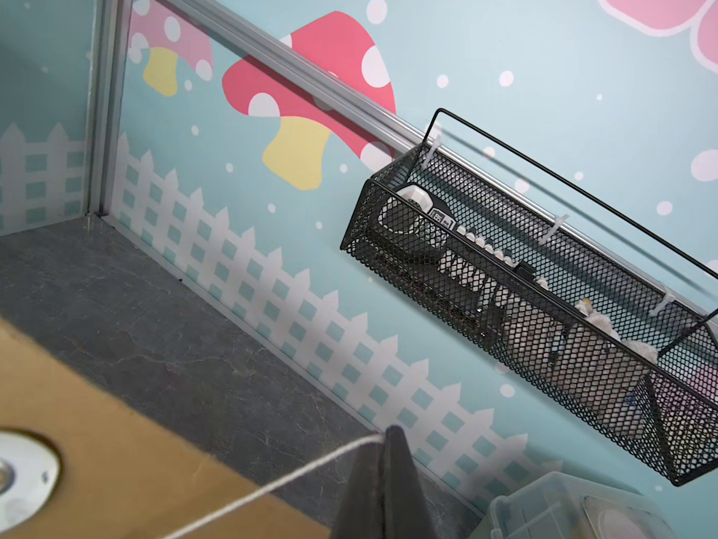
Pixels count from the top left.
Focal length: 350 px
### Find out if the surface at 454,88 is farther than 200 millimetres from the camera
yes

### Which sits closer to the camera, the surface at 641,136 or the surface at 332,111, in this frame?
the surface at 641,136

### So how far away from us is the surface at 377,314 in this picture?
575 millimetres

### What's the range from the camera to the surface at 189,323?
619 millimetres

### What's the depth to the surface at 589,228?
414 millimetres

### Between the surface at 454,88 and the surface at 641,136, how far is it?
220 millimetres

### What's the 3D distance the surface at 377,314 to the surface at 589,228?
321 millimetres

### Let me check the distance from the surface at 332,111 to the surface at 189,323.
405 millimetres

